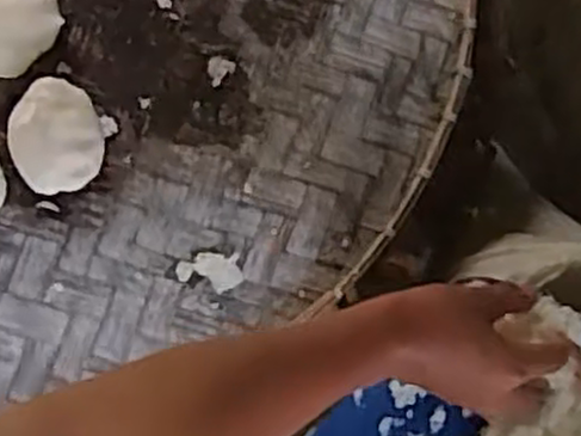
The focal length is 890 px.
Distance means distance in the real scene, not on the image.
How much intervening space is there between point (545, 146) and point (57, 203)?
1.751 feet

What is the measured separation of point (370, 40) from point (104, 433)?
0.421m

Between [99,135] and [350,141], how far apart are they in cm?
19.6

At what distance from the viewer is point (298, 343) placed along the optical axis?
49.8 centimetres

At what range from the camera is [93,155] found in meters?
0.663

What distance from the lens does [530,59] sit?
0.906 m

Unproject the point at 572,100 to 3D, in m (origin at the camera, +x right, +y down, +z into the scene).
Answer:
(0.270, -0.113, 0.857)

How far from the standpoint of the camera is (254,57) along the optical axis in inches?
27.83

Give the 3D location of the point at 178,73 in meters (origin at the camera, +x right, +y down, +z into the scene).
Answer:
(-0.090, -0.116, 0.703)

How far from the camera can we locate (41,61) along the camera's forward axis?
688 mm

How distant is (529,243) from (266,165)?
0.742ft

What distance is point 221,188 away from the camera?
69.2 centimetres

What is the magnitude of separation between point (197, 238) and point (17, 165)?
0.147 meters

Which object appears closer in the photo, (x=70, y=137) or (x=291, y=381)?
(x=291, y=381)

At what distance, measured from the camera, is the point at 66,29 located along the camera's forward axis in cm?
70.2

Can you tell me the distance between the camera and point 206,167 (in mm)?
692

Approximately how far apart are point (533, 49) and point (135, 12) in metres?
0.415

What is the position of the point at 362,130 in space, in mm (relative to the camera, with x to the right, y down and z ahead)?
(57, -70, 709)

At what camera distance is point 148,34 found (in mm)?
711
